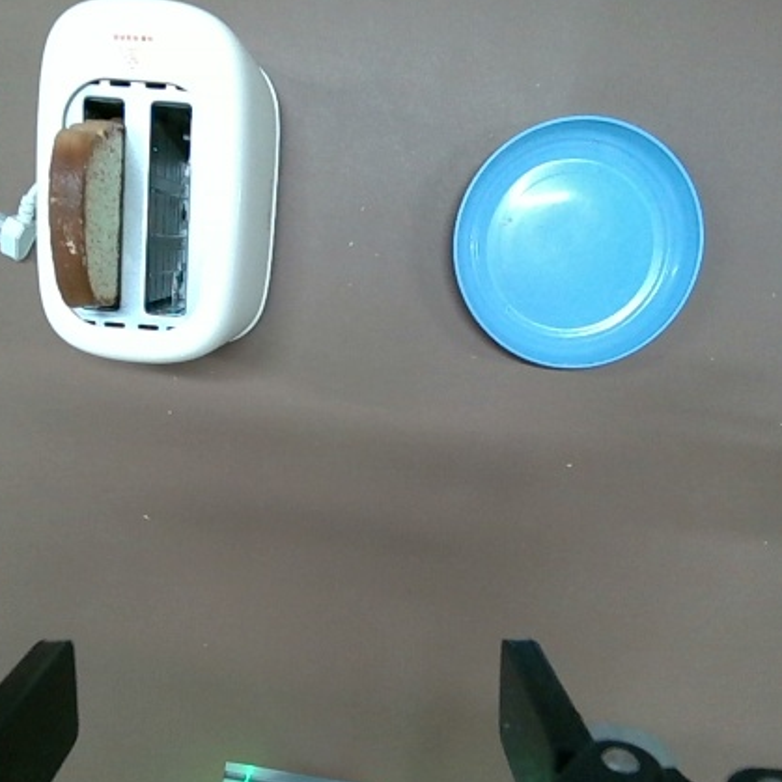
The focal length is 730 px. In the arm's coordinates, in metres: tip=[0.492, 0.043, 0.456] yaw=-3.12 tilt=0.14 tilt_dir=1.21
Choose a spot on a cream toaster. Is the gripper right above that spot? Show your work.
Cream toaster: pixel (223, 189)
Going straight down, the gripper lands at: (351, 340)
Error right in the image ≈ -0.072 m
Error up in the image ≈ 0.119 m
Image right, in the arm's axes = (cos(yaw), sin(yaw)) = (cos(-3.12), sin(-3.12)) = (-1.000, -0.022)
Image up, in the arm's axes = (-sin(yaw), cos(yaw)) = (0.022, -1.000)
Move = error right × image right + error up × image up = -0.072 × (-1.000, -0.022) + 0.119 × (0.022, -1.000) = (0.075, -0.117) m
Goal = tip + move = (0.492, 0.043) + (0.075, -0.117) = (0.567, -0.074) m
Length of the move = √(0.075² + (-0.117)²) = 0.139 m
Lined up (within 0.02 m)? 0.139 ≥ 0.02, so no
